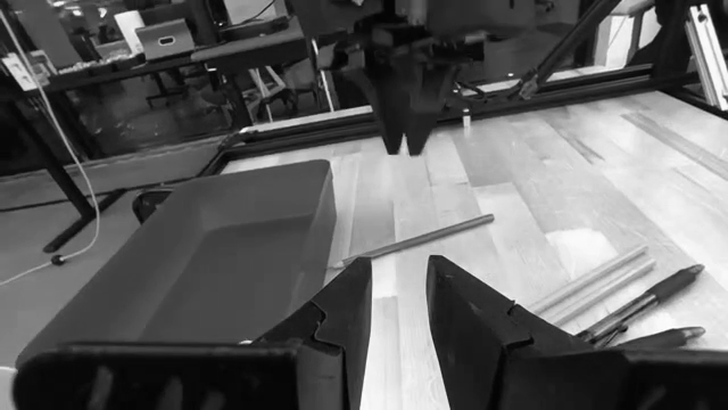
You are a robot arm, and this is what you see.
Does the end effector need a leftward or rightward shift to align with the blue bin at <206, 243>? left
